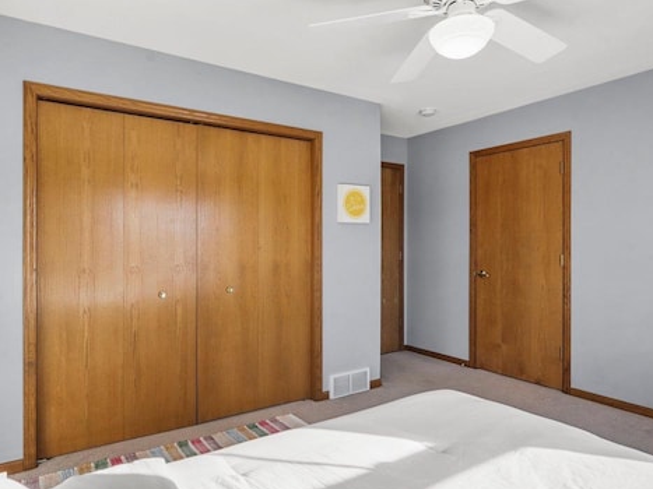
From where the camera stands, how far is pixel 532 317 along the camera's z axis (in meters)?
3.96

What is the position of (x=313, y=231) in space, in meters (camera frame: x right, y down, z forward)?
(-0.11, -0.11, 3.51)

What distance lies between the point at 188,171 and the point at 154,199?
305 mm

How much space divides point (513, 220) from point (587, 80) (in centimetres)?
127

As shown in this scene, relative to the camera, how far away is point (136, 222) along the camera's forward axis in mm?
2768

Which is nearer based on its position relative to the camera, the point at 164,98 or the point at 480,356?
the point at 164,98

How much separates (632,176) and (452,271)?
6.01 feet

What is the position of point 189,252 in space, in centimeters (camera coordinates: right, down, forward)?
(-95, 5, 297)

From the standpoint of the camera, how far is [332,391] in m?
3.52

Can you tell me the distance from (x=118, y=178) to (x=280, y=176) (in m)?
1.18

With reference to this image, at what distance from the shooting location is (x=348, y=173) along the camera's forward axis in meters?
3.69

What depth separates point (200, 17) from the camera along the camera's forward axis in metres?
2.38

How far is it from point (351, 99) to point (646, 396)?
3183 millimetres

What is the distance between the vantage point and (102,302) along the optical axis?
8.70 feet

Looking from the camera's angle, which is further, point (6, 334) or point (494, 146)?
point (494, 146)

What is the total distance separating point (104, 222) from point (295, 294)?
148cm

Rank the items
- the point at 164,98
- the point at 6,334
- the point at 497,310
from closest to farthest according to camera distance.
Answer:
1. the point at 6,334
2. the point at 164,98
3. the point at 497,310

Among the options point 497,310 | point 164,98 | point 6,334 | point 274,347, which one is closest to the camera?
point 6,334

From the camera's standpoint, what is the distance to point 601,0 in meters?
2.29

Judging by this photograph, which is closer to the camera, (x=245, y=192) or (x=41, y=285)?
(x=41, y=285)

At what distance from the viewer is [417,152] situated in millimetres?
5068

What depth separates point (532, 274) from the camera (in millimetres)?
3973

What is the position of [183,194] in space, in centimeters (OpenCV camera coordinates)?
(-98, -34, 295)
